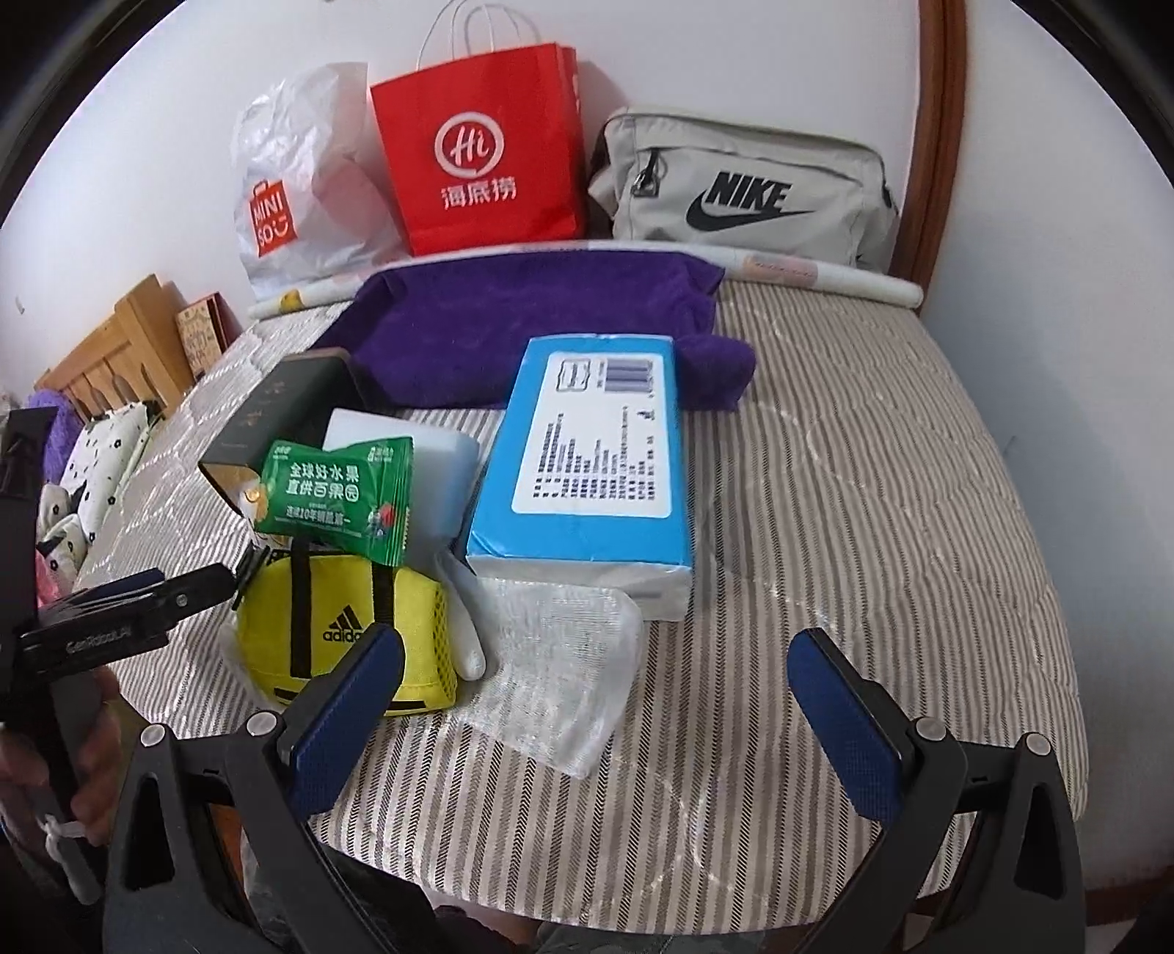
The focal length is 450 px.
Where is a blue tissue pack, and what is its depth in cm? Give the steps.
Pixel: (585, 498)
Opposite edges: (486, 475), (685, 478)
Apparent size = √((685 - 486)² + (478 - 475)²) = 199 px
True size ≈ 8.6 cm
Distance from the camera = focal length × true size / apparent size = 450 × 8.6 / 199 = 19.4 cm
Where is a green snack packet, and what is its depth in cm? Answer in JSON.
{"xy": [344, 498], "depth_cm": 19.4}
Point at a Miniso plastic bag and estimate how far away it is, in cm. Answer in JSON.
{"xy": [312, 216], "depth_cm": 39.3}
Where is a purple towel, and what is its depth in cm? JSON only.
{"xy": [442, 332], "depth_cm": 38.3}
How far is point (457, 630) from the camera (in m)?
0.193
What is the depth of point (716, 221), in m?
0.408
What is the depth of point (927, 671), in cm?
17.9
